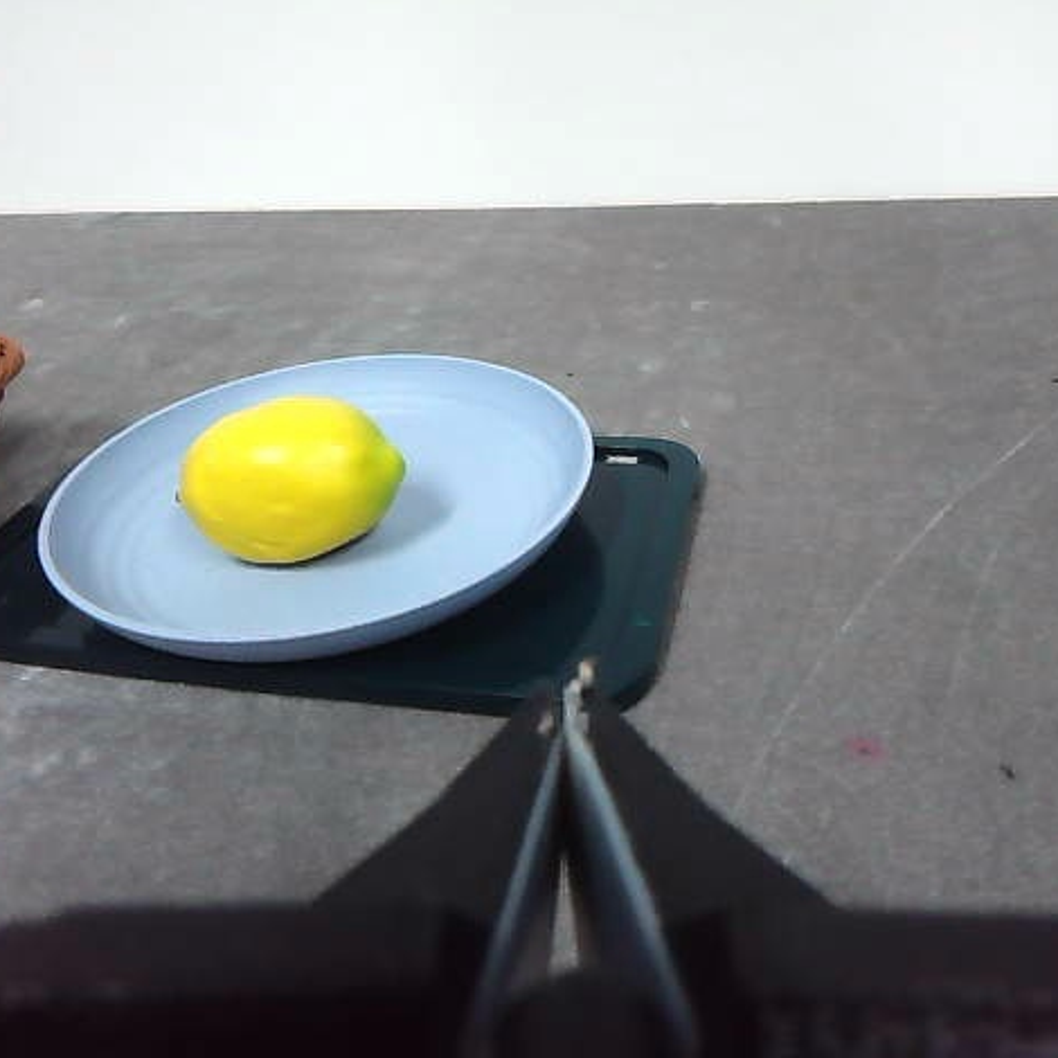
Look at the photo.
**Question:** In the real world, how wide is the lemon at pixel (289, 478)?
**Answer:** 69 mm.

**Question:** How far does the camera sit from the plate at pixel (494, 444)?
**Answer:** 414 mm.

